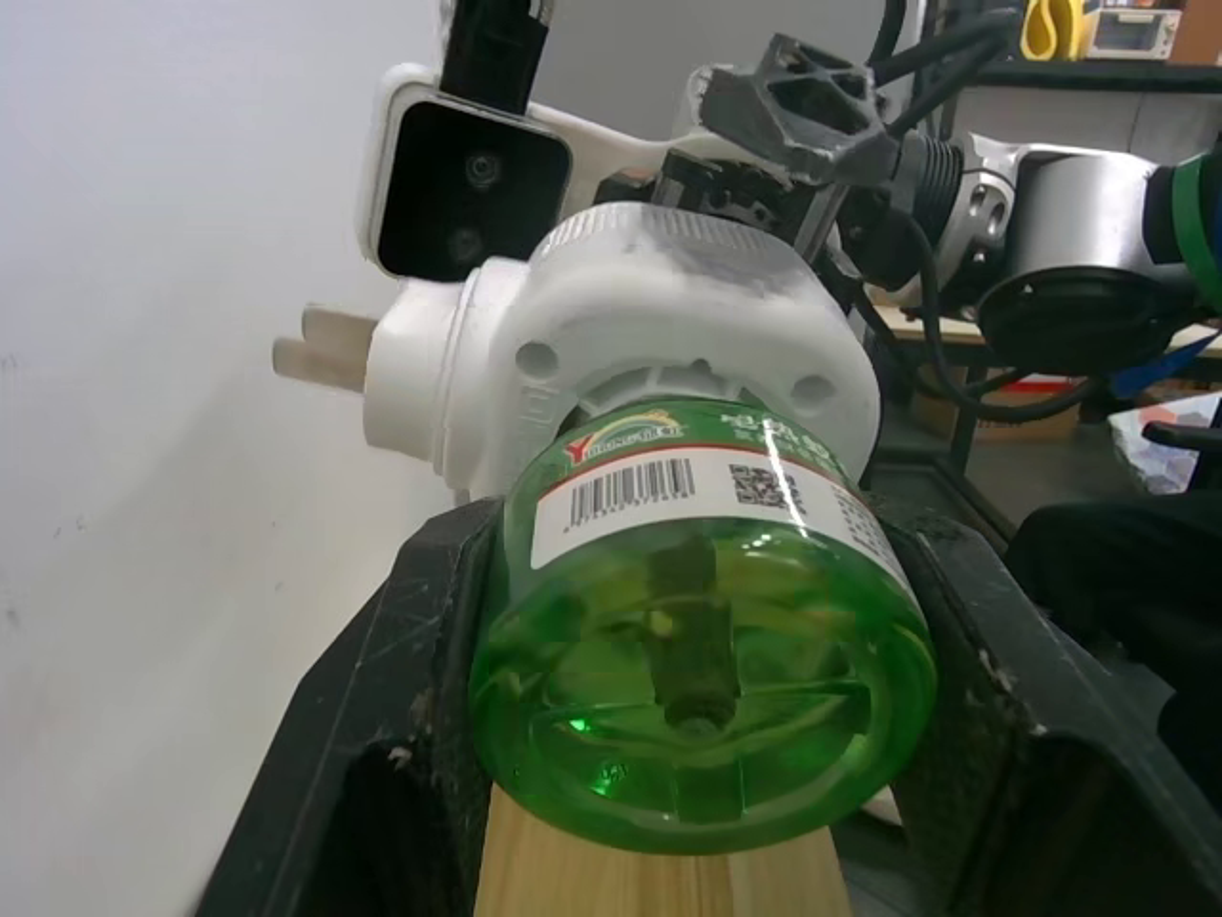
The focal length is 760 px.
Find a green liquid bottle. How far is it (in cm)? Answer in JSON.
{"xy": [701, 673], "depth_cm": 6.7}
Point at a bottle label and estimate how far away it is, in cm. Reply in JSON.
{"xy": [701, 459], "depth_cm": 7.0}
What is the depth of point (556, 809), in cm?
7.5
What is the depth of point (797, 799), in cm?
7.4
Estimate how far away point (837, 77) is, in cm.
11.8
